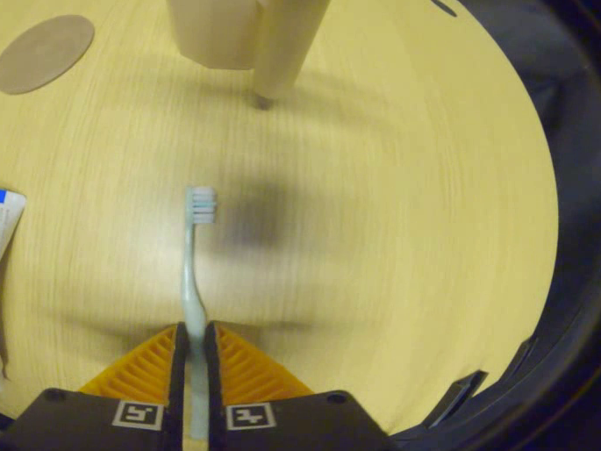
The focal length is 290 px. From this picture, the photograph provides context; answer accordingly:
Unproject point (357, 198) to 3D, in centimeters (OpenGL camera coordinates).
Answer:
(3.4, 1.7, -16.2)

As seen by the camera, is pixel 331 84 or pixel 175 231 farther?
pixel 331 84

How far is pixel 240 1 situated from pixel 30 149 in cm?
15.2

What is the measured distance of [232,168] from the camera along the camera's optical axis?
14.1cm

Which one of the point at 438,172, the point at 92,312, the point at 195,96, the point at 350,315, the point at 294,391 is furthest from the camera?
the point at 438,172

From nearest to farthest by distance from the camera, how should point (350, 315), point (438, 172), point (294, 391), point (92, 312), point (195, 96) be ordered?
1. point (294, 391)
2. point (92, 312)
3. point (195, 96)
4. point (350, 315)
5. point (438, 172)

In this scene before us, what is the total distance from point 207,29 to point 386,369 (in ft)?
0.839

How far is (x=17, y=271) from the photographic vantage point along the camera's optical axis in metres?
0.096

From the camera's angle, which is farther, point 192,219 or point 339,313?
point 339,313

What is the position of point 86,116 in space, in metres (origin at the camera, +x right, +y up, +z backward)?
(-0.117, 0.073, -0.115)

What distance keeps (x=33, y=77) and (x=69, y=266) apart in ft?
0.510

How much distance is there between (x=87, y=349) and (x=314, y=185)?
166 mm

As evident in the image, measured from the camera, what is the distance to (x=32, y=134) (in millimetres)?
102

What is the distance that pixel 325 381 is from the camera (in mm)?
152

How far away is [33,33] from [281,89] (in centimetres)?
22.1

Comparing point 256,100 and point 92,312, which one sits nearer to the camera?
point 92,312

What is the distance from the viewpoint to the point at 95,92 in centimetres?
11.7

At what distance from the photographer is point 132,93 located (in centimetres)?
12.5

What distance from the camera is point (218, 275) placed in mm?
135

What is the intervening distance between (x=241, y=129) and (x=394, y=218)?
0.356 ft

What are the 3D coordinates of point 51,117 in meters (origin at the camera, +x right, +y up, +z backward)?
(-0.142, 0.076, -0.106)

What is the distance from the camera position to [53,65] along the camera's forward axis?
0.343 ft

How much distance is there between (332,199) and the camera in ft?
0.515
